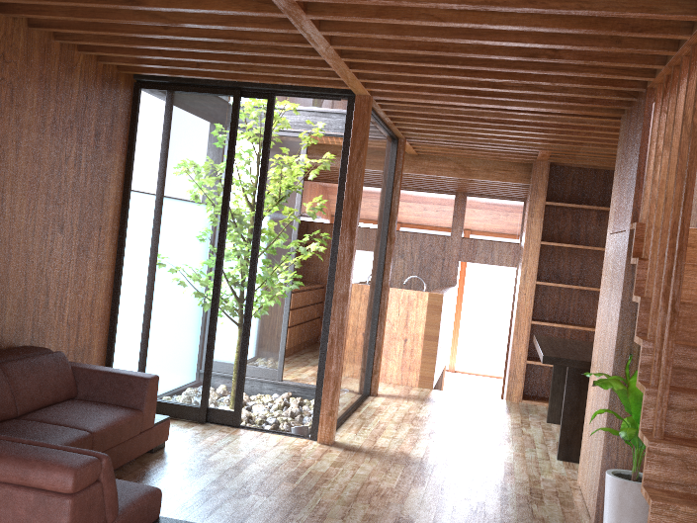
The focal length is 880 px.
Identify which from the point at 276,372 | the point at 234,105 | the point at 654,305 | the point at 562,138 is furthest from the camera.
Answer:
the point at 276,372

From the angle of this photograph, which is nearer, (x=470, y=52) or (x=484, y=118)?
(x=470, y=52)

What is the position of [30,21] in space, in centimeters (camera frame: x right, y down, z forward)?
(-170, -129, 462)

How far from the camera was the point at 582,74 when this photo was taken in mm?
4428

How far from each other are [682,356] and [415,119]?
3.40 meters

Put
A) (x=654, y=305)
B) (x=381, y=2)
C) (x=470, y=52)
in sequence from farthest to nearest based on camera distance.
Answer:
(x=470, y=52), (x=654, y=305), (x=381, y=2)

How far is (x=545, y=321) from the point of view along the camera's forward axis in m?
8.49

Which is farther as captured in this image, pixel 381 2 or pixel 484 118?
pixel 484 118

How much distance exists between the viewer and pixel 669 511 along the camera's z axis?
321 centimetres

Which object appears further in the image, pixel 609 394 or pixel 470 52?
pixel 609 394

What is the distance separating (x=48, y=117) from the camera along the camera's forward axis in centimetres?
493

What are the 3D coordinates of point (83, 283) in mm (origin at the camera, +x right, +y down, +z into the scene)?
(-1709, 140, 5578)

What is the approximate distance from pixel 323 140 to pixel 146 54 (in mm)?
3824

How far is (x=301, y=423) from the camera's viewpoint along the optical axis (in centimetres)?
680

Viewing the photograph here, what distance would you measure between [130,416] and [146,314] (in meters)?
1.50

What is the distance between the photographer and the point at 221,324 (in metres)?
5.95

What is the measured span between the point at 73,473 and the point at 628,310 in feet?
9.96

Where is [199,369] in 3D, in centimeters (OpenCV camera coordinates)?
(-102, 73, 593)

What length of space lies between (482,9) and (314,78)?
86.5 inches

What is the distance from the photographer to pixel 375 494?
4.73 meters

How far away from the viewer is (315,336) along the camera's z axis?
1099 cm

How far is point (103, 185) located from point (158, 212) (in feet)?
1.46

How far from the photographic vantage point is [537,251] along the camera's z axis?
330 inches
